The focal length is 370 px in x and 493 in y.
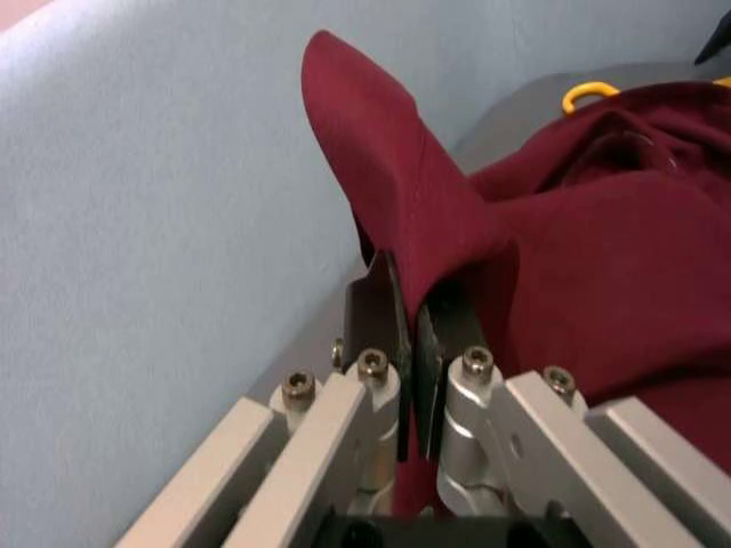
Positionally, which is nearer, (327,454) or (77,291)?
(327,454)

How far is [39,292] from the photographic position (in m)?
0.351

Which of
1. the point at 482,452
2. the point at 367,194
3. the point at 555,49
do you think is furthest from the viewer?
the point at 555,49

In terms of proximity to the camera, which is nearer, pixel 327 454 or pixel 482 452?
pixel 327 454

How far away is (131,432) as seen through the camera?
0.419 metres

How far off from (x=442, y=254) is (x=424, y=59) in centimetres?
52.8

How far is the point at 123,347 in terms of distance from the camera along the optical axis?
40.1 centimetres

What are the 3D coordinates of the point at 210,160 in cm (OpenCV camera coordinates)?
(-17.4, -10.1, 42.3)

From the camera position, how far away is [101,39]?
0.353 m

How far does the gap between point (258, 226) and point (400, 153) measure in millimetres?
371

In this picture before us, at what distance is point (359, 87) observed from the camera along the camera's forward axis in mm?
137

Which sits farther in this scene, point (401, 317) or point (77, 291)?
point (77, 291)

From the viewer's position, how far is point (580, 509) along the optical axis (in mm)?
63

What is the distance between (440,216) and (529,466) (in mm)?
61

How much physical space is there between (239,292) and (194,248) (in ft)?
0.225

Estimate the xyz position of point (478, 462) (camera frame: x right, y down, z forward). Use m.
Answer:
(0.030, 0.036, 0.097)

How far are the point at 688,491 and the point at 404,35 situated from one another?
1.858 ft

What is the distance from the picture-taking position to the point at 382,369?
0.305 feet

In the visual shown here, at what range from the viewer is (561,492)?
0.222 ft

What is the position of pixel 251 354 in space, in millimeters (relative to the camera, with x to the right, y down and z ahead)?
(-147, 76, 492)

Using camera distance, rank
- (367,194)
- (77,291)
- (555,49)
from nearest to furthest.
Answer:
(367,194), (77,291), (555,49)

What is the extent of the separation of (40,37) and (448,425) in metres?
0.448

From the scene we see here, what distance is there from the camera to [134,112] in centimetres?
37.4
